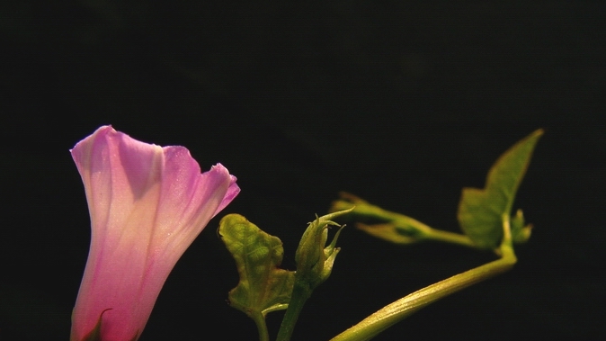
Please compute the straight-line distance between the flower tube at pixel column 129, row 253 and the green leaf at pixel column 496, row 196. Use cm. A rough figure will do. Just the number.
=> 3
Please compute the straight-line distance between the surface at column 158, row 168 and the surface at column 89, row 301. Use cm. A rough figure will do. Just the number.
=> 1
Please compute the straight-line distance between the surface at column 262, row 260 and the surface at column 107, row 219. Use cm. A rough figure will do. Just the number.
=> 1
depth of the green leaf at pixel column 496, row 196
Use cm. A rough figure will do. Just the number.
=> 10
